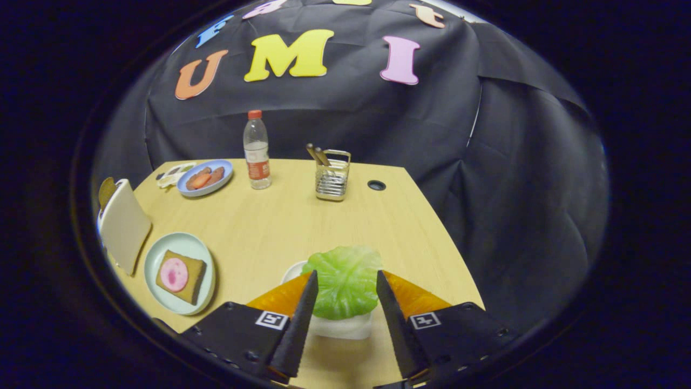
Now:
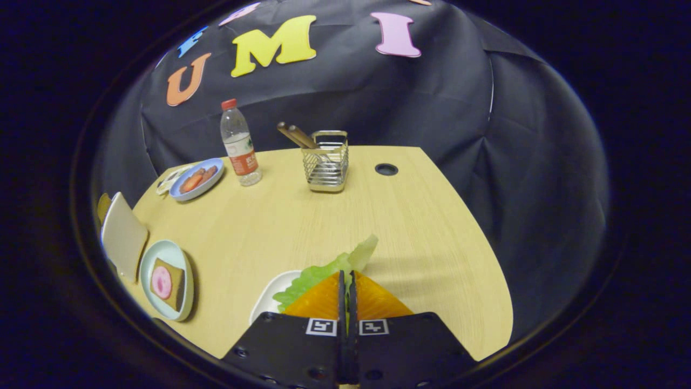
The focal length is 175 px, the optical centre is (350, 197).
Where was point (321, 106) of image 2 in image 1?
[323, 123]
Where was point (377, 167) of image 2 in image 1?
[369, 183]
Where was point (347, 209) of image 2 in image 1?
[347, 215]
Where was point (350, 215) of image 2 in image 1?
[350, 220]
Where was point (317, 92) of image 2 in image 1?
[322, 110]
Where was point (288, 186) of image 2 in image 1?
[296, 193]
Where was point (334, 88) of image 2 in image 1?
[337, 108]
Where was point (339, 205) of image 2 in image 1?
[341, 212]
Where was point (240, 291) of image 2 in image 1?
[265, 278]
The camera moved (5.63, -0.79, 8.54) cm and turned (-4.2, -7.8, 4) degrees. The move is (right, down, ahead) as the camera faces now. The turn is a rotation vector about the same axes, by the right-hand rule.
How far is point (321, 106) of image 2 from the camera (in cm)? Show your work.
In image 1: (323, 123)
Lens distortion: too large to triangulate
Depth ≈ 54.7 cm
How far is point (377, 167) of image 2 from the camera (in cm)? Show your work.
In image 1: (369, 183)
Lens distortion: small
Without the rotation = (369, 183) rotated by (4.2, 7.8, -4) degrees = (392, 167)
Disparity in x = 392 − 377 = 15 px
Pixels from centre = 392 − 350 = 42 px
Depth = (focal length × move right − pixels from centre × move ahead) ÷ disparity = (175 × 5.63 − 42 × 8.54) ÷ 15 = (985.25 − 358.68) ÷ 15 = 626.57 ÷ 15 = 41.8 cm
